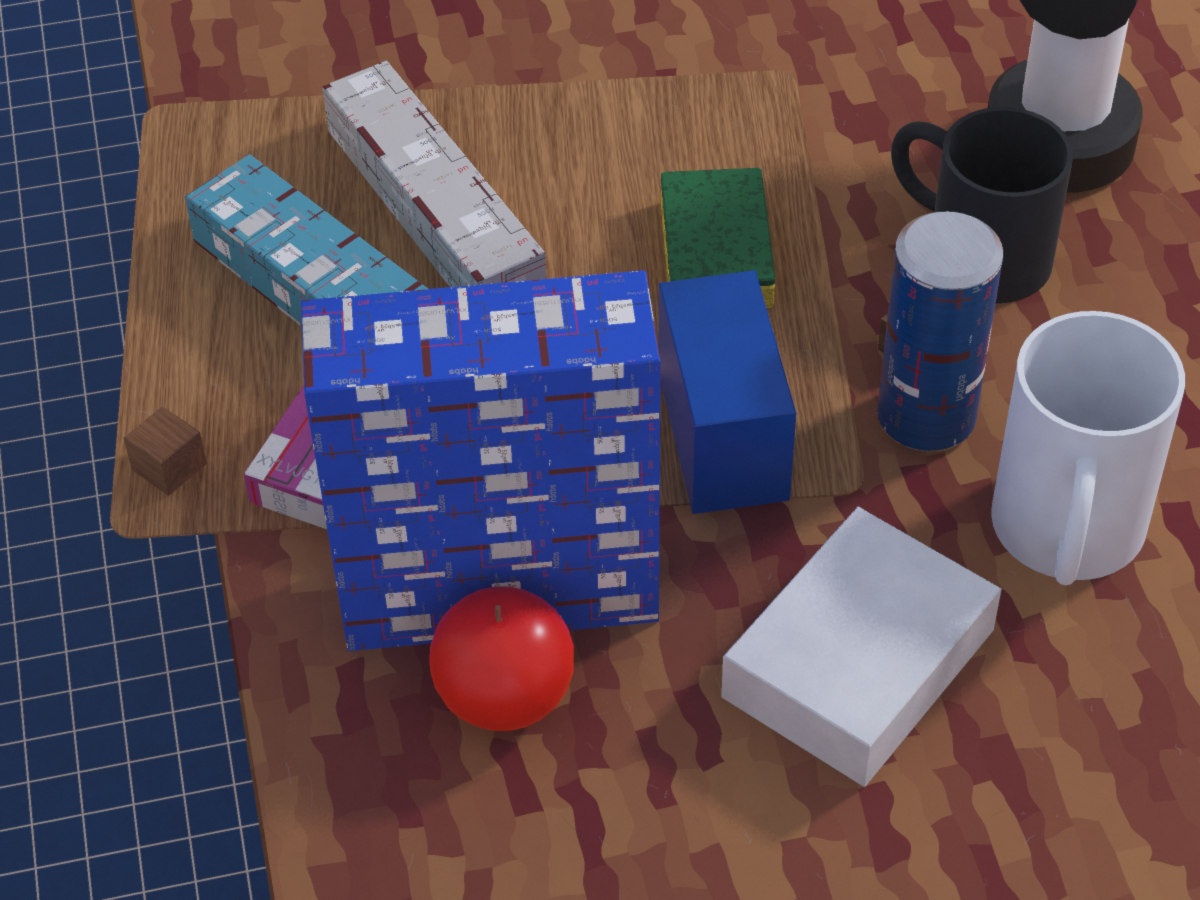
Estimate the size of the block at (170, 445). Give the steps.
True size ≈ 4.0 cm
Edges: (137, 473), (192, 427)
Apparent size = √((192 − 137)² + (473 − 427)²) = 72 px
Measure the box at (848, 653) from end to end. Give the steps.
True size ≈ 12.1 cm
Edges: (782, 735), (934, 550)
Apparent size = √((934 − 782)² + (735 − 550)²) = 239 px
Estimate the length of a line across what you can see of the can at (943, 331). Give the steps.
True size ≈ 5.2 cm
Edges: (887, 324), (989, 338)
Apparent size = √((989 − 887)² + (338 − 324)²) = 103 px
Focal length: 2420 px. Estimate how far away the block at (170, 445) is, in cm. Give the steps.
Depth = focal length × true size ÷ apparent size = 2420 × 4.0 ÷ 72 = 134.4 cm
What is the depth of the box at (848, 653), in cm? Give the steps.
Depth = focal length × true size ÷ apparent size = 2420 × 12.1 ÷ 239 = 122.5 cm
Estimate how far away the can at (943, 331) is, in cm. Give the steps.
Depth = focal length × true size ÷ apparent size = 2420 × 5.2 ÷ 103 = 122.2 cm
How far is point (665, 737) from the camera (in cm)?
117.4
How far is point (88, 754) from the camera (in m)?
2.10
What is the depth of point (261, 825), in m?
1.15
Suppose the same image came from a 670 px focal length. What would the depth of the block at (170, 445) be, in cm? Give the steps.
Depth = focal length × true size ÷ apparent size = 670 × 4.0 ÷ 72 = 37.2 cm
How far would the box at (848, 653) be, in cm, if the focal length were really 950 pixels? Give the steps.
Depth = focal length × true size ÷ apparent size = 950 × 12.1 ÷ 239 = 48.1 cm
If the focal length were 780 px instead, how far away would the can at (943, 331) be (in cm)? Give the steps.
Depth = focal length × true size ÷ apparent size = 780 × 5.2 ÷ 103 = 39.4 cm
